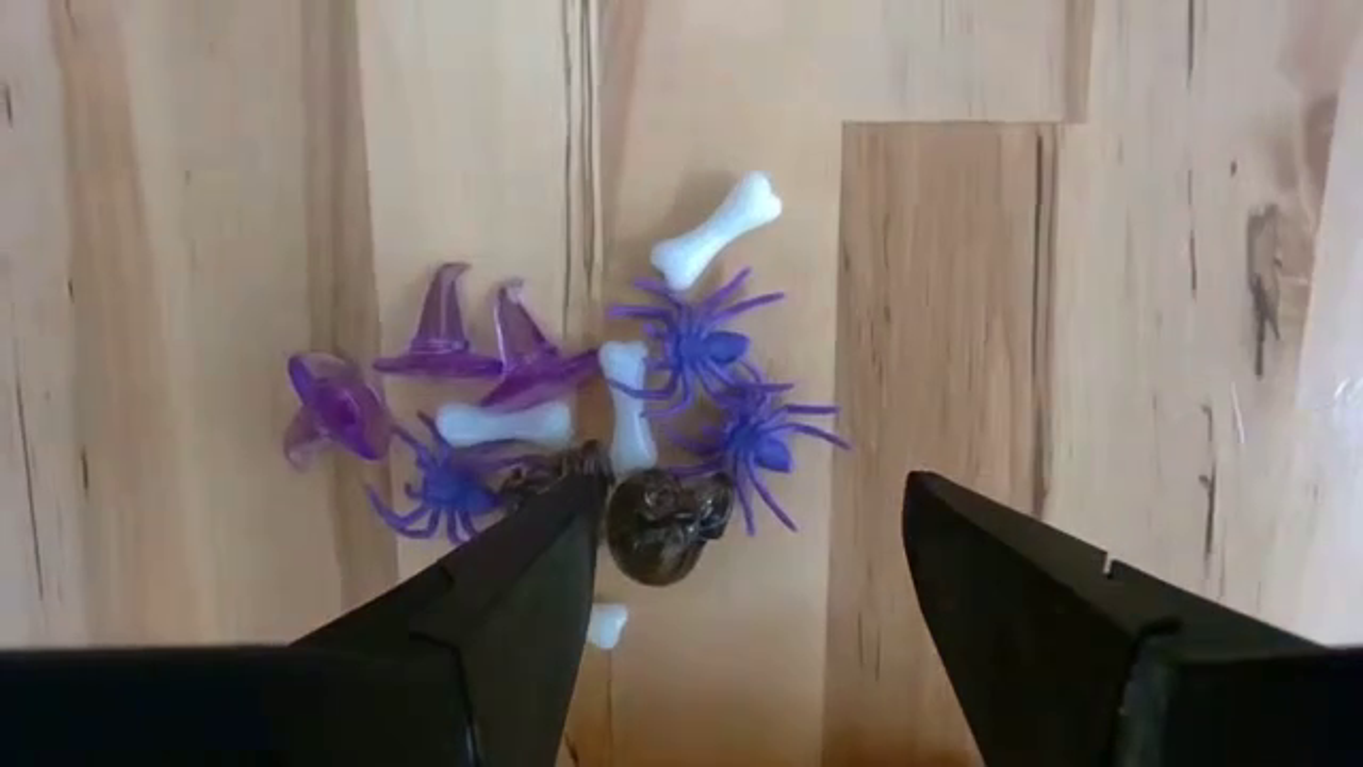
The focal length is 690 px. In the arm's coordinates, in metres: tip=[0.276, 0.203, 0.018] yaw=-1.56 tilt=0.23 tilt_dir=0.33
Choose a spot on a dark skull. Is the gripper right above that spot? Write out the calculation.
Dark skull: pixel (669, 525)
Going straight down, the gripper lands at: (758, 461)
Offset right in the picture ≈ -0.016 m
Offset up in the picture ≈ -0.010 m
Picture right, in the arm's axes = (cos(yaw), sin(yaw)) = (cos(-1.56), sin(-1.56)) = (0.011, -1.000)
Picture up, in the arm's axes = (-sin(yaw), cos(yaw)) = (1.000, 0.011)
Move = offset right × picture right + offset up × picture up = -0.016 × (0.011, -1.000) + (-0.010) × (1.000, 0.011) = (-0.010, 0.016) m
Target = tip + move = (0.276, 0.203) + (-0.010, 0.016) = (0.266, 0.219) m
Length of the move = √((-0.010)² + 0.016²) = 0.019 m
Lined up (within 0.02 m)? 0.019 < 0.02, so yes
